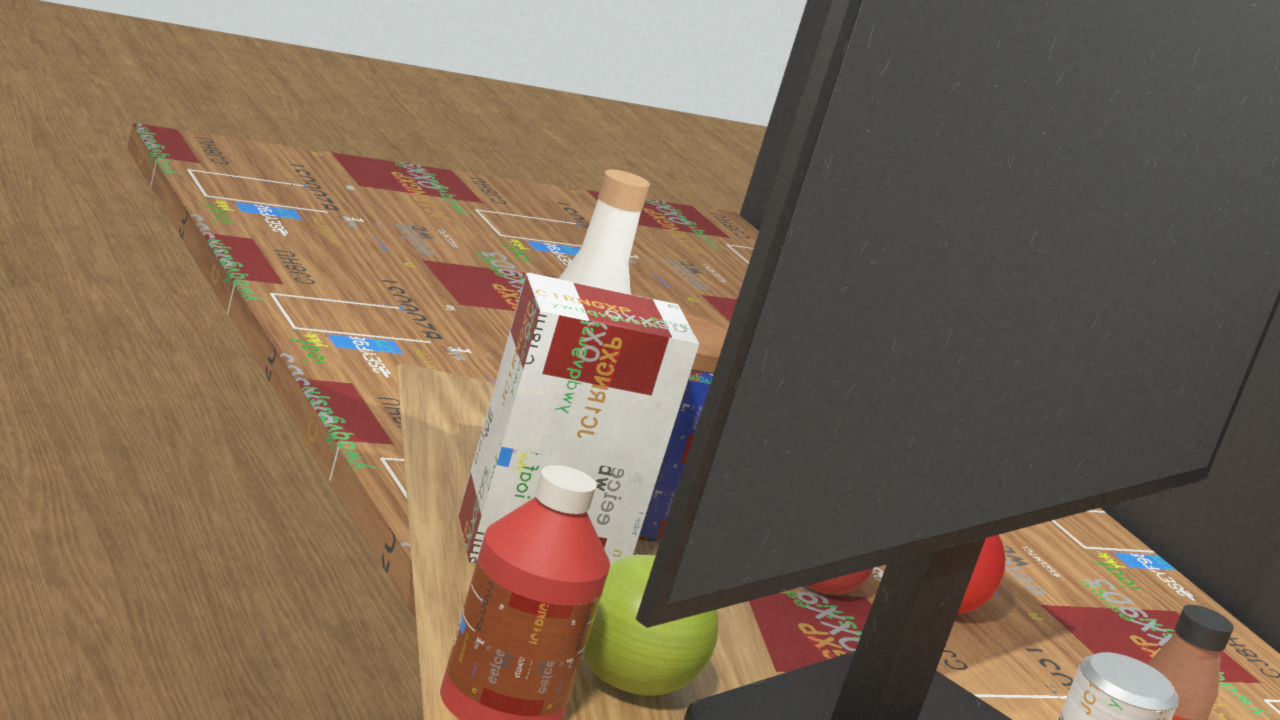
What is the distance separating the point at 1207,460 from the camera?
1362mm

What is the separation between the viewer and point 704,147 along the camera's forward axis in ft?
19.75

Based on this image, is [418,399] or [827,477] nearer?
[827,477]

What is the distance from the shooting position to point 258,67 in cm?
543.2

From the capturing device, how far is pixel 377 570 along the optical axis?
9.847ft

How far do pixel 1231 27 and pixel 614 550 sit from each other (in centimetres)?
48.7

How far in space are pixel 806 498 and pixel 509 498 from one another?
32.4 centimetres

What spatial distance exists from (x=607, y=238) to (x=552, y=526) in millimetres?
301

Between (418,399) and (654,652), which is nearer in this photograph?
(654,652)

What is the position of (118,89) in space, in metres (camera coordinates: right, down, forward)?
(-1.223, -0.634, 4.883)

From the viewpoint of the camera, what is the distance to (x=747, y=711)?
1194 mm

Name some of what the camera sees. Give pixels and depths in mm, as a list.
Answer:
- box (581, 405): 1265 mm

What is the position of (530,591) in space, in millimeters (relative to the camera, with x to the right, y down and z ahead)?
(-57, 120, 1082)

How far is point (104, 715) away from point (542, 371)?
1402 mm

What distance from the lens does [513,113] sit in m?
5.75

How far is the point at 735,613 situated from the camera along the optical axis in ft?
4.37

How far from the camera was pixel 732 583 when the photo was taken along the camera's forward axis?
983 millimetres
